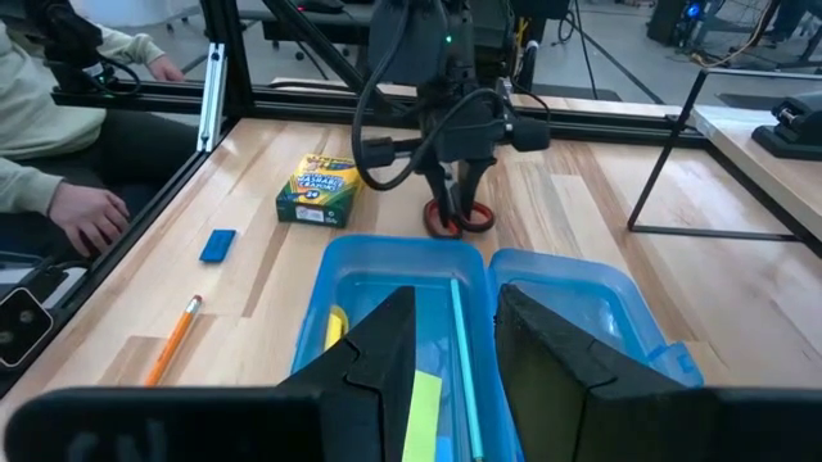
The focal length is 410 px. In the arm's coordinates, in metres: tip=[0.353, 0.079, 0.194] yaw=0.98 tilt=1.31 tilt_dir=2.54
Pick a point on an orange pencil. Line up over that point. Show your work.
Orange pencil: at (186, 318)
Spot straight below the gripper: below the picture
Gap right in the picture ≈ -0.194 m
Gap up in the picture ≈ 0.154 m
Picture right, in the arm's axes = (cos(yaw), sin(yaw)) = (cos(0.98), sin(0.98)) = (0.557, 0.830)
Picture up, in the arm's axes = (-sin(yaw), cos(yaw)) = (-0.830, 0.557)
Move = gap right × picture right + gap up × picture up = -0.194 × (0.557, 0.830) + 0.154 × (-0.830, 0.557) = (-0.236, -0.075) m
Target = tip + move = (0.353, 0.079) + (-0.236, -0.075) = (0.117, 0.004) m
Length of the move = √((-0.236)² + (-0.075)²) = 0.248 m
Lined up before moving (within 0.02 m)? 0.248 ≥ 0.02, so no
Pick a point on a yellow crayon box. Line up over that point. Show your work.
Yellow crayon box: at (317, 194)
Spot straight below the gripper: below the picture
Gap right in the picture ≈ -0.112 m
Gap up in the picture ≈ 0.303 m
Picture right, in the arm's axes = (cos(yaw), sin(yaw)) = (cos(0.98), sin(0.98)) = (0.557, 0.830)
Picture up, in the arm's axes = (-sin(yaw), cos(yaw)) = (-0.830, 0.557)
Move = gap right × picture right + gap up × picture up = -0.112 × (0.557, 0.830) + 0.303 × (-0.830, 0.557) = (-0.314, 0.076) m
Target = tip + move = (0.353, 0.079) + (-0.314, 0.076) = (0.039, 0.155) m
Length of the move = √((-0.314)² + 0.076²) = 0.323 m
Lined up before moving (within 0.02 m)? 0.323 ≥ 0.02, so no
